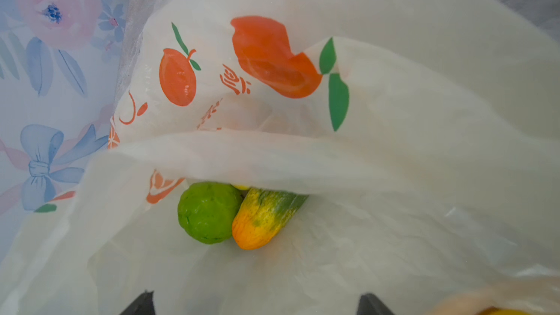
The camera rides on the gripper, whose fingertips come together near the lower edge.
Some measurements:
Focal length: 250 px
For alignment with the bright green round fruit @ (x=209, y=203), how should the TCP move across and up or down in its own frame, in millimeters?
Left 45 mm; down 61 mm
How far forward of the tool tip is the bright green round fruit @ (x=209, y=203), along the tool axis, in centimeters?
15.0 cm
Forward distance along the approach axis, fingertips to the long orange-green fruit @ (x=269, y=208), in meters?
0.126 m
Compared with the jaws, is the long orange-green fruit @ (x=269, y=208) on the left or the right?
Right
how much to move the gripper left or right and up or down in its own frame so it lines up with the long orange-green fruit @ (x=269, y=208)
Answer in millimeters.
Right 14 mm; down 49 mm
